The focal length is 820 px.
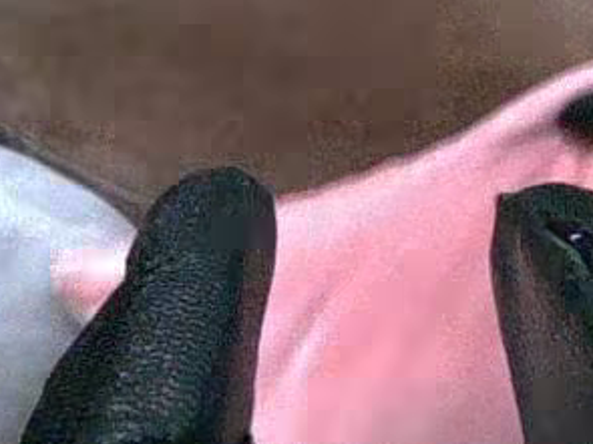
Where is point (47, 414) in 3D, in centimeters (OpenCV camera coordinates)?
(-1.9, 1.5, 6.5)

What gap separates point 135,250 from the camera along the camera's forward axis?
0.083m

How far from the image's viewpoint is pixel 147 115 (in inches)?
18.96

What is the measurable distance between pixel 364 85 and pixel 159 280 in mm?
404

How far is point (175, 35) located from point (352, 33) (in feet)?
0.371

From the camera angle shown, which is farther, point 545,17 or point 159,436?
point 545,17

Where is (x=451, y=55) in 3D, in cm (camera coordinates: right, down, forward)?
(9.3, -10.0, 48.2)

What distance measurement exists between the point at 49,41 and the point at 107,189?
0.430 feet

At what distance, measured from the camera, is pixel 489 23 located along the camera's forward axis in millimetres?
510

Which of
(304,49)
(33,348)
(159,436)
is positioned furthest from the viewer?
(304,49)

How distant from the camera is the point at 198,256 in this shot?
0.076m

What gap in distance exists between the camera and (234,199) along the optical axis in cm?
9.0

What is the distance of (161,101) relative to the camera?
48.3 centimetres

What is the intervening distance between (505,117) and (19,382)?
246 mm

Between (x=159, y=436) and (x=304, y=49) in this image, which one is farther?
(x=304, y=49)

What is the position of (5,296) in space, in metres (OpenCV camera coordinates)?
(-0.133, 0.033, 0.381)

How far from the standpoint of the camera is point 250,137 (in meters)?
0.450

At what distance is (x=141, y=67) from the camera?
50.3 centimetres

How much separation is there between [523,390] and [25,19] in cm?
55.1

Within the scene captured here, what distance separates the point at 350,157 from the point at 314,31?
115mm

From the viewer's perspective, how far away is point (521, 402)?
0.295ft

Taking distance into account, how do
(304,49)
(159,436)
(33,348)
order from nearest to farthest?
(159,436) → (33,348) → (304,49)
